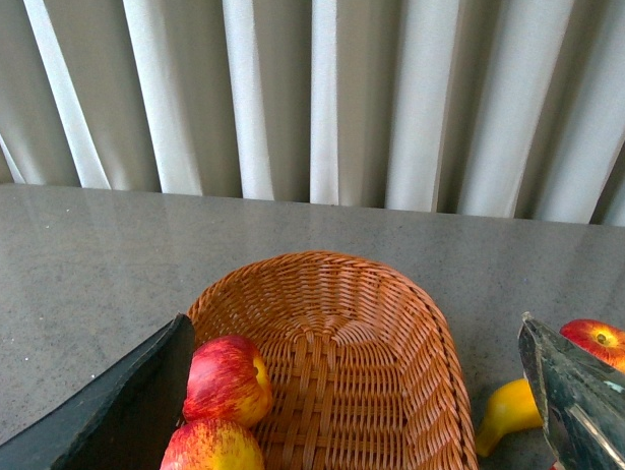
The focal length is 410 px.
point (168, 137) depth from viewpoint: 0.667 metres
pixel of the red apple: (226, 382)
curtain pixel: (327, 96)
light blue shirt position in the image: not visible
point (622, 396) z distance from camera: 0.070 metres
